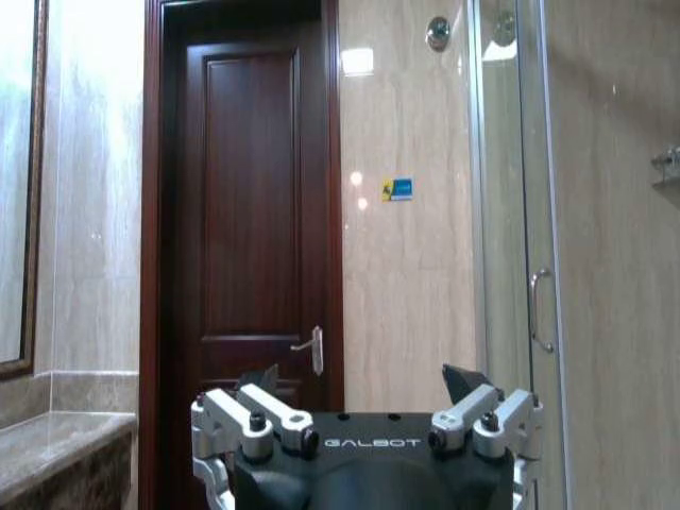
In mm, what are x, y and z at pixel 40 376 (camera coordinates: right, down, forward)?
(-1186, 341, 1326)

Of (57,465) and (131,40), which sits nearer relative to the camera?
(57,465)

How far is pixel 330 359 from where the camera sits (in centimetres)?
130.2

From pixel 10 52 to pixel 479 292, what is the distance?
1860mm

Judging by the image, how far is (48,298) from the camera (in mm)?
1396

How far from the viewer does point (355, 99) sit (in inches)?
55.41

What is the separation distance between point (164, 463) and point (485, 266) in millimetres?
1417

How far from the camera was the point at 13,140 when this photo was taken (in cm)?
125.9

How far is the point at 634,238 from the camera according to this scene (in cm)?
126.9

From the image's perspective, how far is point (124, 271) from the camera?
4.625 ft

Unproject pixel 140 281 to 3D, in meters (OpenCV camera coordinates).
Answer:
(-0.824, 0.062, 1.379)

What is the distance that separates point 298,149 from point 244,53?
1.381ft

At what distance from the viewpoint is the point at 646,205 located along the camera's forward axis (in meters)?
1.277

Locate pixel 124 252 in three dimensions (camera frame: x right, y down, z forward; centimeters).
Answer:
(-91.3, -2.6, 141.6)

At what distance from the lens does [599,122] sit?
51.51 inches

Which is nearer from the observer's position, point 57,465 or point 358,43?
point 57,465

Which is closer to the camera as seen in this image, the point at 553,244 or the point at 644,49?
the point at 553,244

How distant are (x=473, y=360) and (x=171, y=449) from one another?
125.9 cm

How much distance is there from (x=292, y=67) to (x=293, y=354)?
37.27 inches

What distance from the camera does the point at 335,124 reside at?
4.512 ft

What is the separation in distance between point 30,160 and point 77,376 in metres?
0.651
